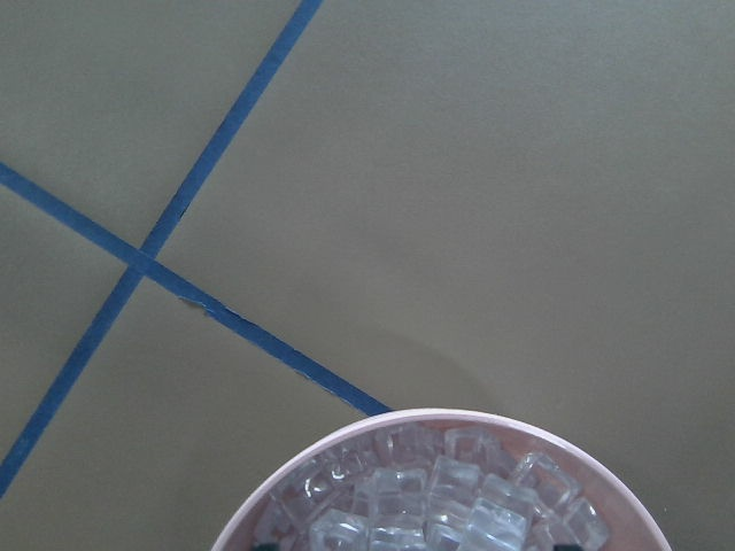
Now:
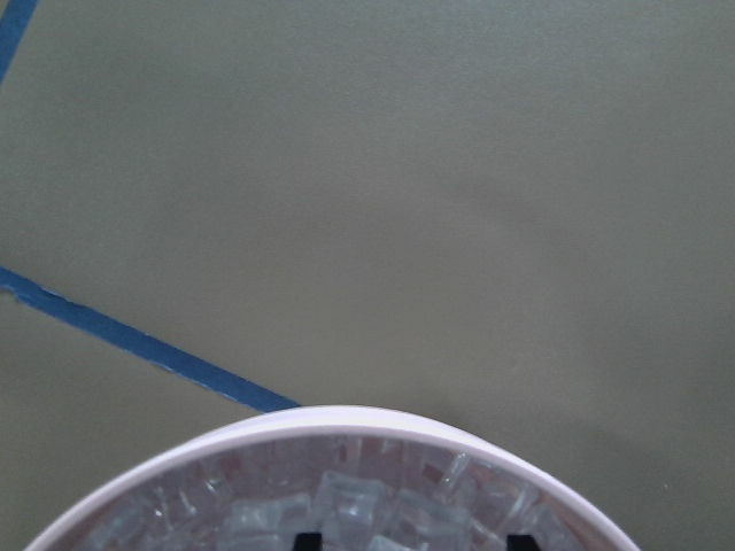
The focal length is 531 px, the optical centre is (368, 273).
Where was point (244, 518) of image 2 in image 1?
[383, 479]
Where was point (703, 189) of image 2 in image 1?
[707, 290]
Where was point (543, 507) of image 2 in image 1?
[584, 500]
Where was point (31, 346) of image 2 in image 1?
[211, 348]
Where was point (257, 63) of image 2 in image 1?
[398, 167]
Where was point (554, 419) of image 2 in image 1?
[585, 448]
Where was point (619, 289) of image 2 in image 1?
[641, 356]
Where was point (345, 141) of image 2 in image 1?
[453, 227]
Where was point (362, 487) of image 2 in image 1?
[462, 469]
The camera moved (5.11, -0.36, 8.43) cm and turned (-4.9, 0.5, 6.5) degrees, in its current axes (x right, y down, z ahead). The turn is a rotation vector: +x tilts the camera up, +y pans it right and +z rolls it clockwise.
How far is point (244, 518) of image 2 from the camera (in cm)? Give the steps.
Same point in image 1: (383, 479)
Lens distortion: small
With the camera's turn undone = (383, 479) rotated by (4.9, -0.5, -6.5) degrees = (398, 426)
Disparity in x = 398 − 244 = 154 px
Pixels from centre = 398 − 368 = 30 px
Depth = (focal length × move right − pixels from centre × move ahead) / disparity = (531 × 5.11 − 30 × 8.43) / 154 = (2713.41 − 252.9) / 154 = 2460.51 / 154 = 16.0 cm
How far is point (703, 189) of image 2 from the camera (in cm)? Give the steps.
Same point in image 1: (707, 290)
Lens distortion: small
With the camera's turn undone = (707, 290) rotated by (4.9, -0.5, -6.5) degrees = (699, 206)
Disparity in y = 206 − 189 = 17 px
Pixels from centre = 206 − 273 = -67 px
Depth = (focal length × move down − pixels from centre × move ahead) / disparity = (531 × (-0.36) − (-67) × 8.43) / 17 = (-191.16 − (-564.81)) / 17 = 373.65 / 17 = 22.0 cm
